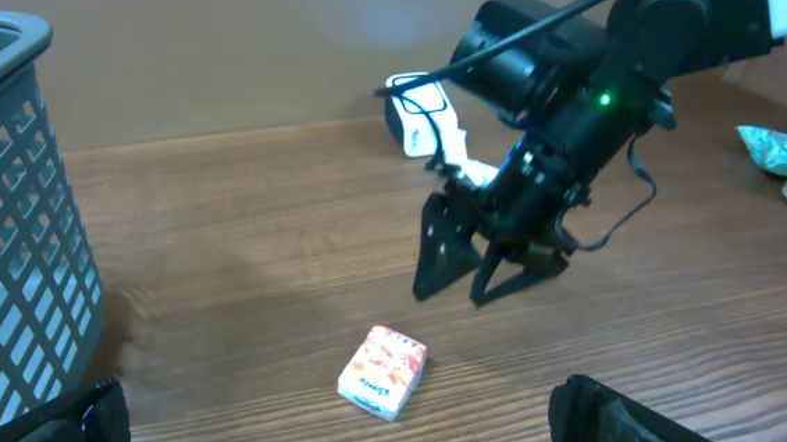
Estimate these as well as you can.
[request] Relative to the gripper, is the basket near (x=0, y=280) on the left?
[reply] yes
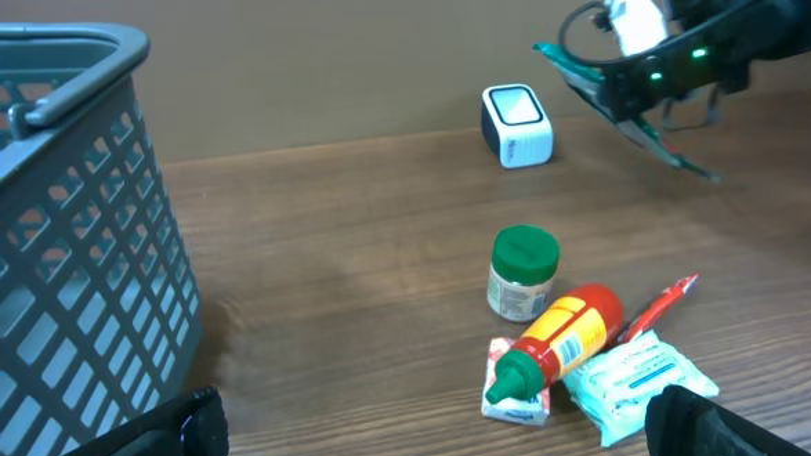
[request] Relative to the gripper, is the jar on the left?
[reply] no
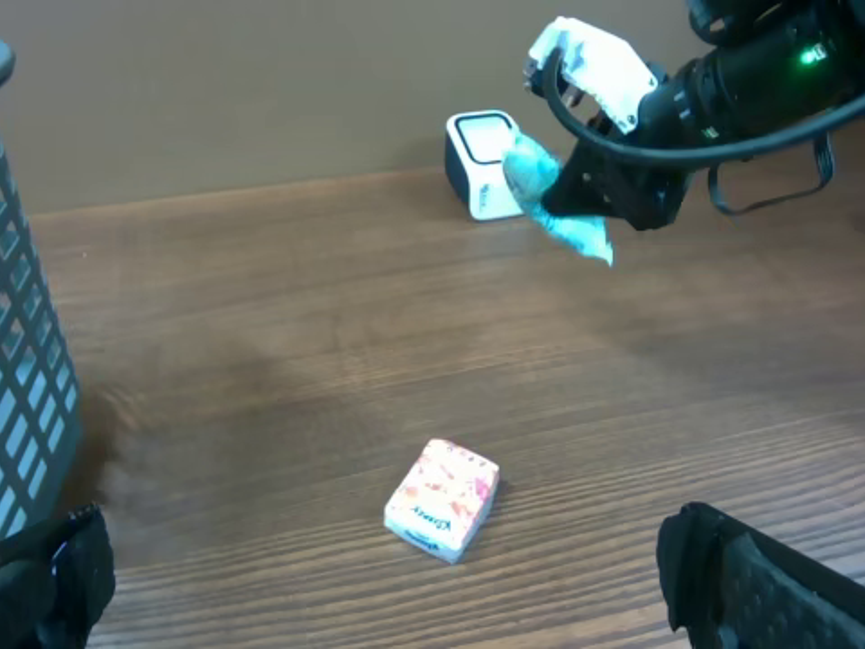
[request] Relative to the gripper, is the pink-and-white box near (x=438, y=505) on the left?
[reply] no
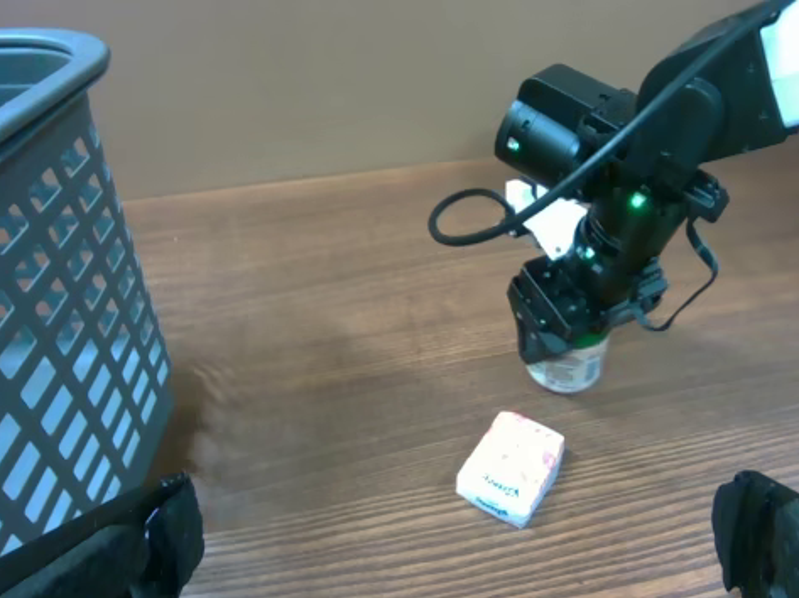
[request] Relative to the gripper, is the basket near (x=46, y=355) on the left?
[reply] yes
